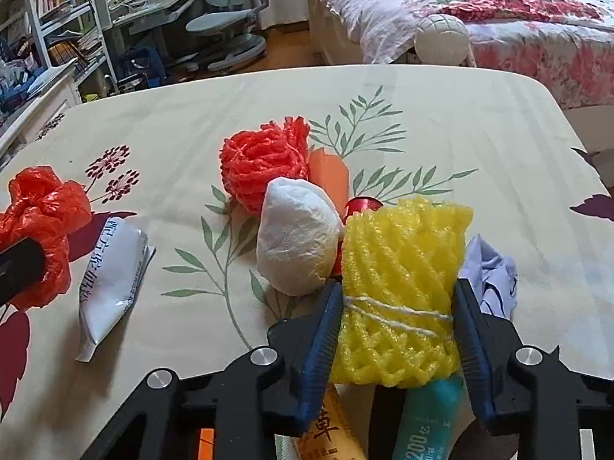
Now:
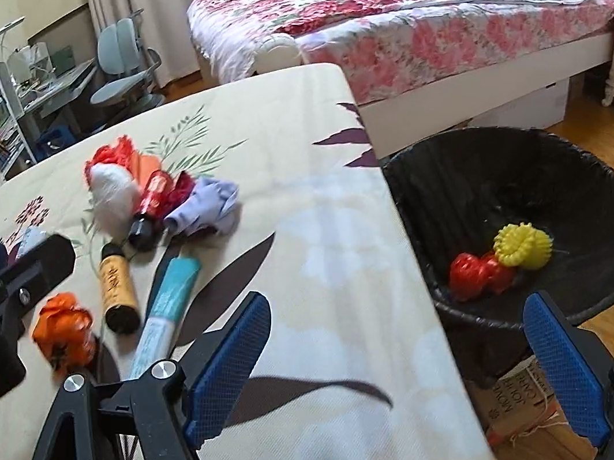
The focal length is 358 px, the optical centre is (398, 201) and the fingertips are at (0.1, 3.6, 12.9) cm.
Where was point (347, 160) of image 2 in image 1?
out of view
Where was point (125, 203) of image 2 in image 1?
[330, 259]
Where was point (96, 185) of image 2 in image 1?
[280, 217]
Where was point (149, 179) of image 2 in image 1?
[347, 205]
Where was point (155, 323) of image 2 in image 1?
out of view
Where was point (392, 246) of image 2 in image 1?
out of view
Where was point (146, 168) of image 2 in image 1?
[328, 175]
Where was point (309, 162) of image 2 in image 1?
[574, 238]
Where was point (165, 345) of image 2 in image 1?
out of view
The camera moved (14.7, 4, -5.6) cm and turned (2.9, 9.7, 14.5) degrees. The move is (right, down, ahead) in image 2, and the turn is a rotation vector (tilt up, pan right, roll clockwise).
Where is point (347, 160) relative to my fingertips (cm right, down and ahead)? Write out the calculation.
Match in image 1: out of view, so can't triangulate
Depth ~ 27.3 cm
Right of the camera = (x - centre x) * depth / focal length = (347 - 398) * 27.3 / 358 = -3.9 cm
Down from the camera = (y - centre y) * depth / focal length = (160 - 201) * 27.3 / 358 = -3.1 cm
From the fingertips = (right, down, depth) - fingertips = (-3.9, -3.1, 27.3) - (0.1, 3.6, 12.9) = (-4.0, -6.7, 14.4) cm
Is that point where the fingertips would close? no
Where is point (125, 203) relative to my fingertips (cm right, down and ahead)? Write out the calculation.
Match in image 1: (330, 259)
Lens distortion: too large to triangulate
Depth ~ 19.6 cm
Right of the camera ~ -19.1 cm
Down from the camera ~ 0.1 cm
From the fingertips = (right, down, depth) - fingertips = (-19.1, 0.1, 19.6) - (0.1, 3.6, 12.9) = (-19.2, -3.5, 6.7) cm
Is that point where the fingertips would close? no
